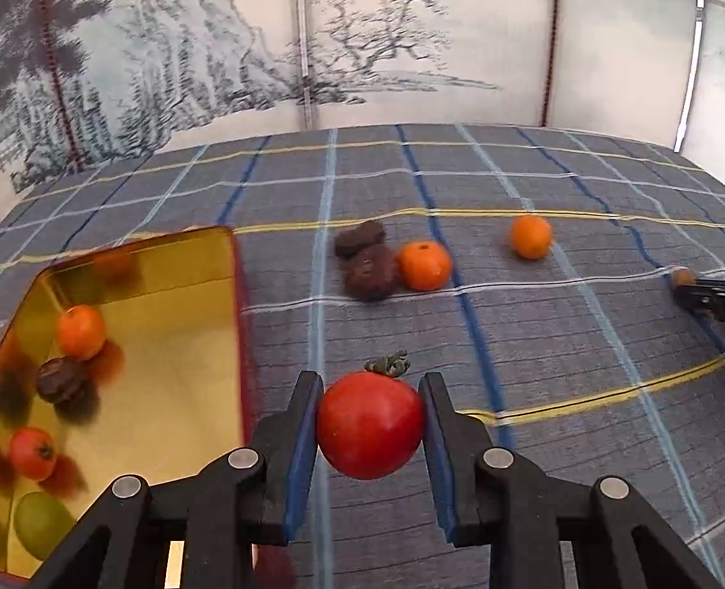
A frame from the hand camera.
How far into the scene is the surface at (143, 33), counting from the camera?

about 510 millimeters

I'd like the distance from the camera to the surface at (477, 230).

about 345 millimeters

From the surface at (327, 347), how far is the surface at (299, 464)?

about 166 millimeters

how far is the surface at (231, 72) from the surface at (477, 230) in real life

about 556 millimeters

